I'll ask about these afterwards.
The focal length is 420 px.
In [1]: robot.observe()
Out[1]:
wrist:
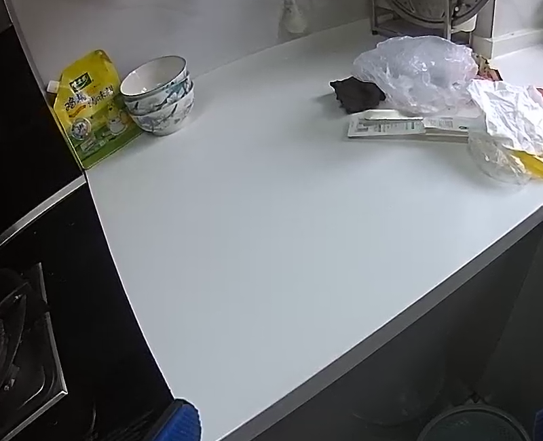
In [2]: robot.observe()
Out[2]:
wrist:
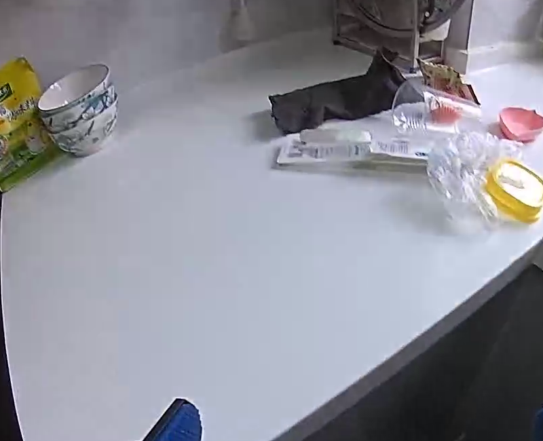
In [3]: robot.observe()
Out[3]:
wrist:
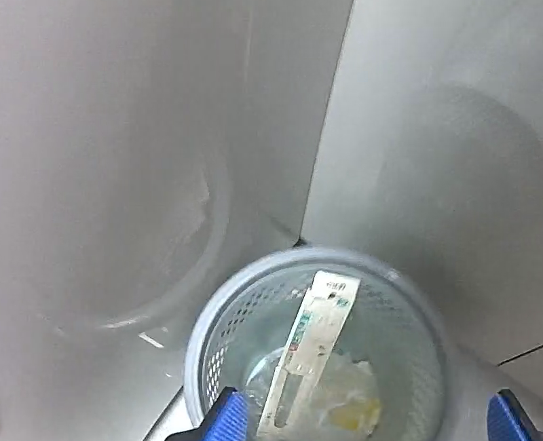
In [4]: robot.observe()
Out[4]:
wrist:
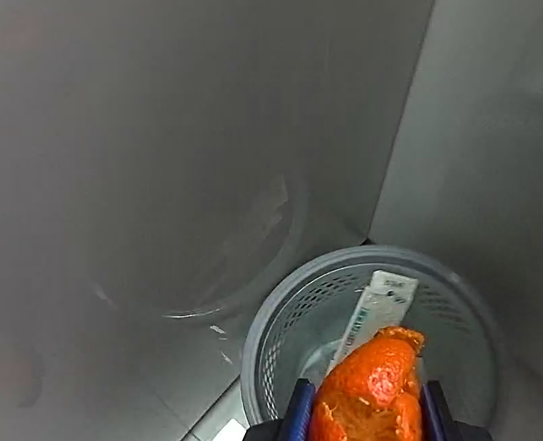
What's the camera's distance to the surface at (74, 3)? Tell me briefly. Somewhere near 9.7 centimetres.
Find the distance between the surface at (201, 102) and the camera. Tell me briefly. 17.3 centimetres or so.
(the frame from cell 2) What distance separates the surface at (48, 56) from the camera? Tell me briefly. I'd say 56.0 centimetres.
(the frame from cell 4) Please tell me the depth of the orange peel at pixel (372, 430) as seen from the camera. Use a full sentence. The camera is 8.5 centimetres from the orange peel at pixel (372, 430).
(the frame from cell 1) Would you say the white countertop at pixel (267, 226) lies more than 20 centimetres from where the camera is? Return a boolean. true
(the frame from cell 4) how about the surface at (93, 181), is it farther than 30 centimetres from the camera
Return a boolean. false
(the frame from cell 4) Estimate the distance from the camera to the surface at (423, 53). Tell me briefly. Maybe 30.1 centimetres.
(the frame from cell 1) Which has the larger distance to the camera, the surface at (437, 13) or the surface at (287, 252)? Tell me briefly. The surface at (437, 13) is the more distant one.
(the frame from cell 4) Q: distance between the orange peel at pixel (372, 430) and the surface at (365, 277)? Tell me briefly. It's about 37.0 centimetres.
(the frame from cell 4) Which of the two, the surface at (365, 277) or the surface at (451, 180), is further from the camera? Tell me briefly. The surface at (365, 277).
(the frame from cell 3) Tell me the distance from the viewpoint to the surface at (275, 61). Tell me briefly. 23.7 centimetres.
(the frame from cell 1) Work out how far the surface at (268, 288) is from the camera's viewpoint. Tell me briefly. Depth: 39.9 centimetres.
